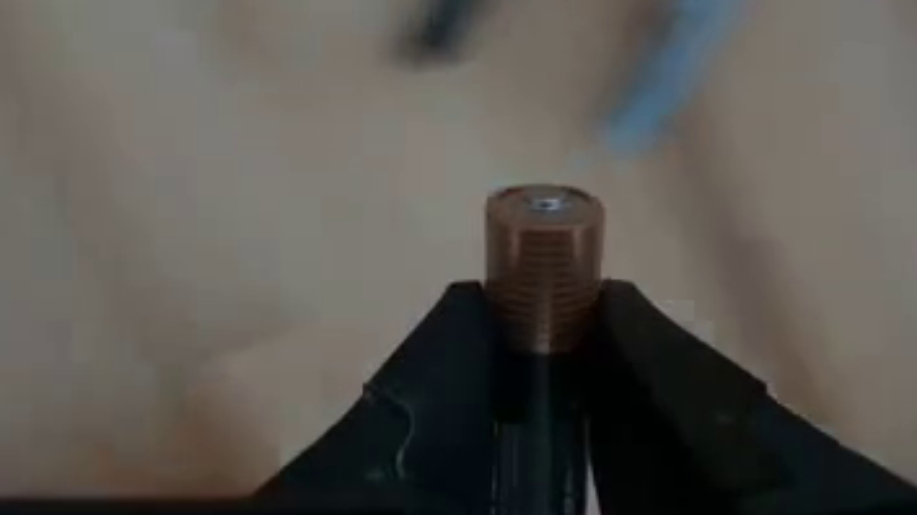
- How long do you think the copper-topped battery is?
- 20 mm.
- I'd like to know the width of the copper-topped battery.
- 13 mm.
